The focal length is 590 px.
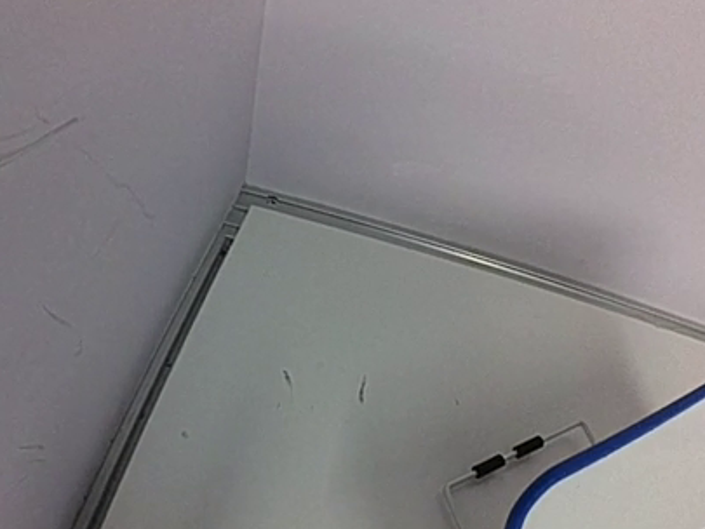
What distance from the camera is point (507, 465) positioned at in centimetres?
45.8

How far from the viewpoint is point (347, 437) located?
45.1cm

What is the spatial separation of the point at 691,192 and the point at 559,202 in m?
0.15

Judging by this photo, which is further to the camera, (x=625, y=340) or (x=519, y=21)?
(x=625, y=340)

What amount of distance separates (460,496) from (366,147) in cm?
35.5

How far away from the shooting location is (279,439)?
43.7cm

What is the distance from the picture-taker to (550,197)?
1.974ft

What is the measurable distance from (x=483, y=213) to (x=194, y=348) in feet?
1.11

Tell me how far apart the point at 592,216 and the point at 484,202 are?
12.0 cm

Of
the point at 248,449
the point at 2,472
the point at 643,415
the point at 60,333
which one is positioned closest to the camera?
the point at 2,472

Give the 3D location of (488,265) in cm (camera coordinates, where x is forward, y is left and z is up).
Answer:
(63.6, -14.8, 0.0)

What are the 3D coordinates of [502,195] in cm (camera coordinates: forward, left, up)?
(61.4, -15.9, 7.4)

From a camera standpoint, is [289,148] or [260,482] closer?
[260,482]

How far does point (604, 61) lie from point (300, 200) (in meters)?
0.35

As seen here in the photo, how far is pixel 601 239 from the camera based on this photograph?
2.035 ft

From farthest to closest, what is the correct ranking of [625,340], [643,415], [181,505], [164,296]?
1. [625,340]
2. [643,415]
3. [164,296]
4. [181,505]

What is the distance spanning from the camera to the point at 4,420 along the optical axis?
24.9cm

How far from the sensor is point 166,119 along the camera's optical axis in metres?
0.37

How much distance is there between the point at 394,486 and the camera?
0.43 meters

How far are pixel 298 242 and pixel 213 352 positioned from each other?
6.38 inches

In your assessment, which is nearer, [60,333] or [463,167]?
[60,333]

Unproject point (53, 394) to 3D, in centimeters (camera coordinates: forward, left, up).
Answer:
(29.8, 16.8, -7.1)

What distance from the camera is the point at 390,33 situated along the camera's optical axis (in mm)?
521
